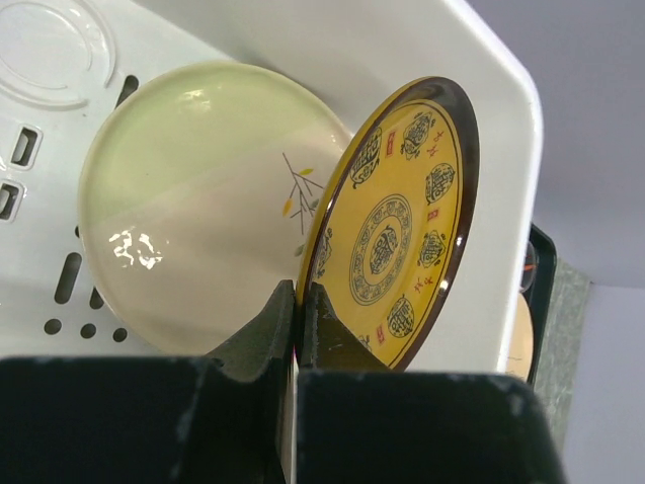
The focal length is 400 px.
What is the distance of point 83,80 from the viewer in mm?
229

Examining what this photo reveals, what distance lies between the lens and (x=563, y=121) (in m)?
0.330

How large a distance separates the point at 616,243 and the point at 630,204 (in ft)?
0.519

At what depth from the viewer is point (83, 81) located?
22.9 cm

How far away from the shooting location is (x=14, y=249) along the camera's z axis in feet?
0.697

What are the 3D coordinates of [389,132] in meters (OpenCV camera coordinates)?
(0.027, -0.044, 0.161)

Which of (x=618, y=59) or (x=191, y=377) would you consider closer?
(x=191, y=377)

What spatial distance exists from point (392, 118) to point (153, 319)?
0.613 ft

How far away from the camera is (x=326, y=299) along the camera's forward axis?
4.89 inches

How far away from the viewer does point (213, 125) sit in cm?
26.4

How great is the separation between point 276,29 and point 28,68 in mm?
140

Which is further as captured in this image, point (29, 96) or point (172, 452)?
point (29, 96)

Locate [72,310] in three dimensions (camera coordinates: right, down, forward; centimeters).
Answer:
(-14.6, 4.0, 22.9)

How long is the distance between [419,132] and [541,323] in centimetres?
54.4

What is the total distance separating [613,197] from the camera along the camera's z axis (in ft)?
1.446

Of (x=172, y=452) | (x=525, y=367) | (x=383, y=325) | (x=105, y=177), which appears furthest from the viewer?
(x=525, y=367)

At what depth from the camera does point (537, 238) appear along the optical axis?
595 mm

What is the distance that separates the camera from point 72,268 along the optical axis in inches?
9.00

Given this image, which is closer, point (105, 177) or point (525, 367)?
point (105, 177)

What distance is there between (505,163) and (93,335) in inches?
11.37

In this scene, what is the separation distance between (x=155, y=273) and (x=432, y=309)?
0.555ft

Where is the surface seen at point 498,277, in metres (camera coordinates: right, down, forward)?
(0.115, 0.023, 0.258)

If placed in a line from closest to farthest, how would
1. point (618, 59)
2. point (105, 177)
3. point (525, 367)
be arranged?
point (105, 177) → point (618, 59) → point (525, 367)
